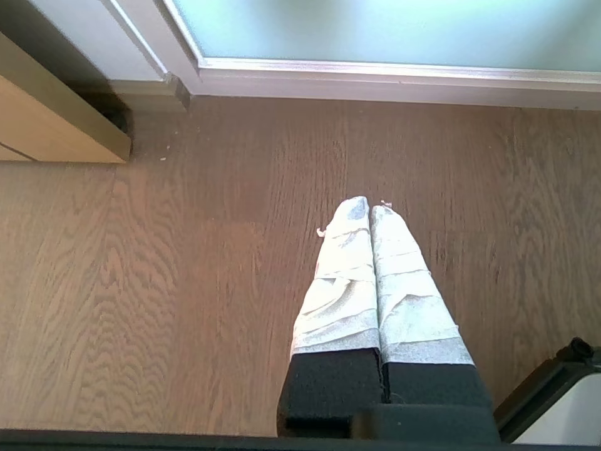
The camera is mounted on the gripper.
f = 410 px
the wooden floor seen at (x=176, y=282) depth: 27 inches
viewer distance to the light oak panel seen at (x=1, y=106): 21 inches
depth of pixel (x=202, y=245): 27 inches
the light oak panel seen at (x=1, y=106) ↔ pixel (x=147, y=223) distance: 10 inches
